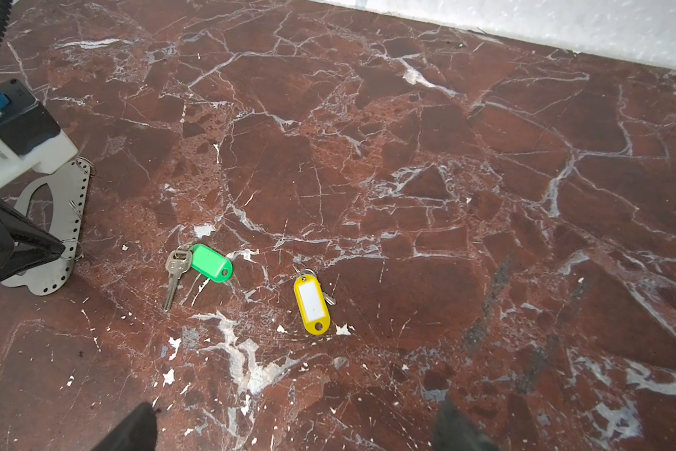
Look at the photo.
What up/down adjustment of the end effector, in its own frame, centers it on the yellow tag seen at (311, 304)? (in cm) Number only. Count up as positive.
-8

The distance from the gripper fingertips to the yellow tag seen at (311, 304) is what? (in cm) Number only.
17

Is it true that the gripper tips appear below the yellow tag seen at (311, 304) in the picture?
yes

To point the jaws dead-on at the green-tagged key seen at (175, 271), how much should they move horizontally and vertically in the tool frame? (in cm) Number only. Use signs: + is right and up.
(-10, -7)

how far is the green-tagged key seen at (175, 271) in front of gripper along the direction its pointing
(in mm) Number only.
186

